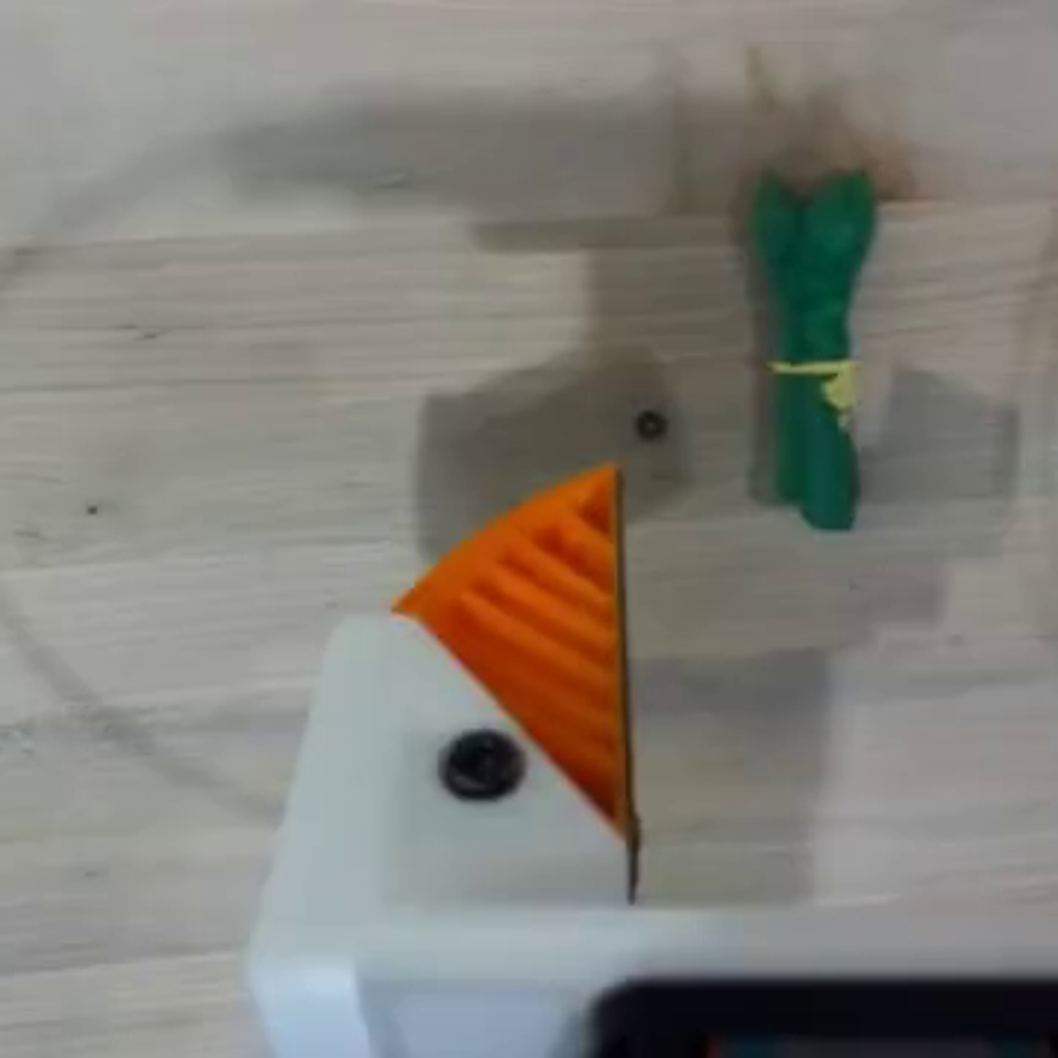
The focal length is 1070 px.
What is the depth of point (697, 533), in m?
0.337
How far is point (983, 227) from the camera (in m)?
0.332
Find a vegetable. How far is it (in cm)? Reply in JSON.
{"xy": [806, 348], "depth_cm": 31.1}
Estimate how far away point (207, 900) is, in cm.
34.1
